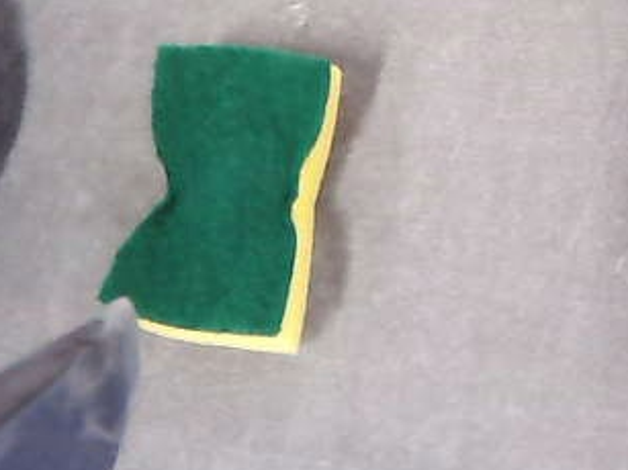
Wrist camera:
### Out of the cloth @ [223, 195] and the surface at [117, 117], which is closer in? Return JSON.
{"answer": "cloth @ [223, 195]"}

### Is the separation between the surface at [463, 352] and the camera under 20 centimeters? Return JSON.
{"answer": false}

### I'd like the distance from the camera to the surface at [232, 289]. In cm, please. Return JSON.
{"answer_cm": 31.1}

